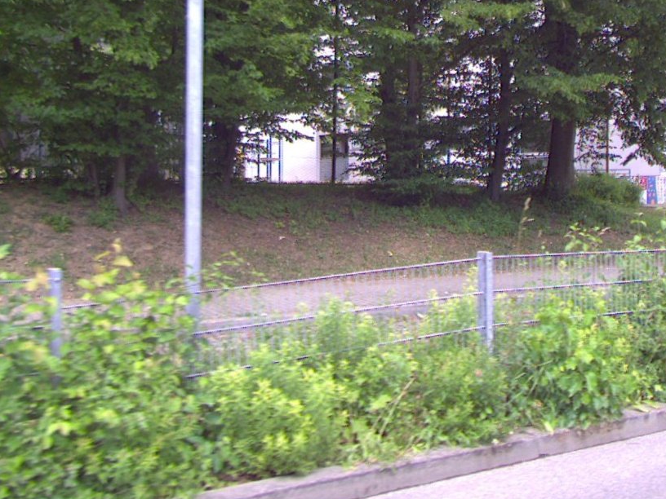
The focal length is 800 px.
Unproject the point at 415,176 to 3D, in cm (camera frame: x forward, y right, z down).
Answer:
(1423, 146, -126)

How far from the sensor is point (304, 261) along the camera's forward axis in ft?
38.1

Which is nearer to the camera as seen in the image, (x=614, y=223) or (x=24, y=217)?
(x=24, y=217)

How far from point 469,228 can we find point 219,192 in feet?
14.6

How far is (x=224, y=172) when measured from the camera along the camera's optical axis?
46.1ft

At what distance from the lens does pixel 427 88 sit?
1675 centimetres

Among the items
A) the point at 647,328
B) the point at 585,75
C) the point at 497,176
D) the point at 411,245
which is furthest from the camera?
the point at 497,176

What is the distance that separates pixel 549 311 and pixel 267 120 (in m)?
8.52

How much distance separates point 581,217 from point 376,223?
16.4 ft

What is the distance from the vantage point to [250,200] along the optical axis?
13058mm

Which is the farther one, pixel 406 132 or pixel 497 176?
pixel 497 176

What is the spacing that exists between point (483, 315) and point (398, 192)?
10.2m

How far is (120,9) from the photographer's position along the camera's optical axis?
9.75m

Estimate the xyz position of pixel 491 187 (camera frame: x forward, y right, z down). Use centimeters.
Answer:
(1712, 341, -130)

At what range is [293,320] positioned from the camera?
331 inches

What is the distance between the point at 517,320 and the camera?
5213 millimetres

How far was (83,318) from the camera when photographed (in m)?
7.77

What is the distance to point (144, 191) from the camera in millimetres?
12052

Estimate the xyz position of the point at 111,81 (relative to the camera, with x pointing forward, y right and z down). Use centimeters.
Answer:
(940, -261, -192)

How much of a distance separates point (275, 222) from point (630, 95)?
25.4 ft

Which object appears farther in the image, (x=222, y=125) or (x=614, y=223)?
(x=614, y=223)

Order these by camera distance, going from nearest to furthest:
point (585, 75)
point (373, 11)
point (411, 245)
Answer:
1. point (585, 75)
2. point (411, 245)
3. point (373, 11)

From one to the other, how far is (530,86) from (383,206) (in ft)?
10.9
